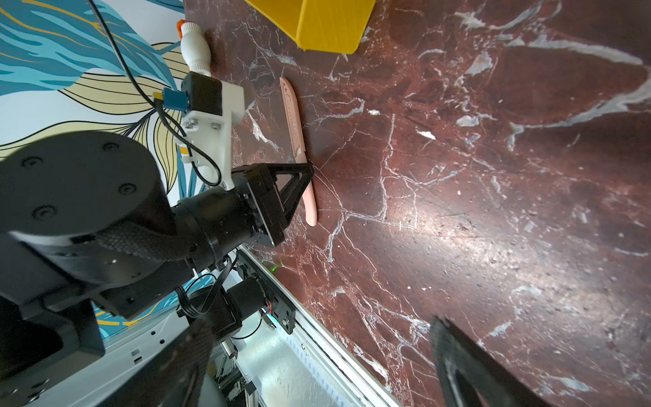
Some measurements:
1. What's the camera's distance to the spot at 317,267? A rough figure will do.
The spot at 317,267 sits about 33 cm away.
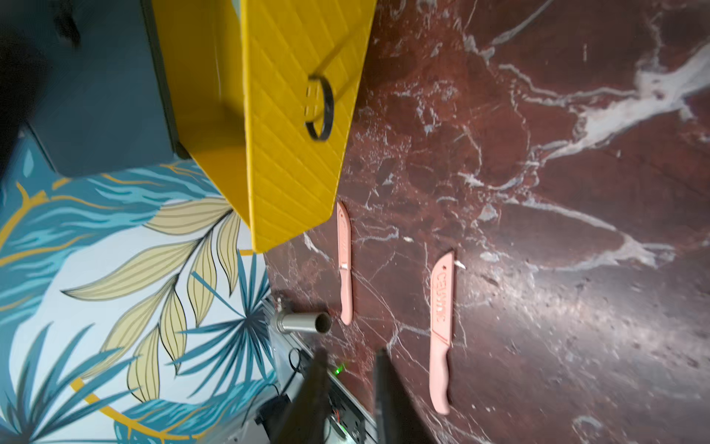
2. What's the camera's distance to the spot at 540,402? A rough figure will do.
The spot at 540,402 sits about 19 cm away.
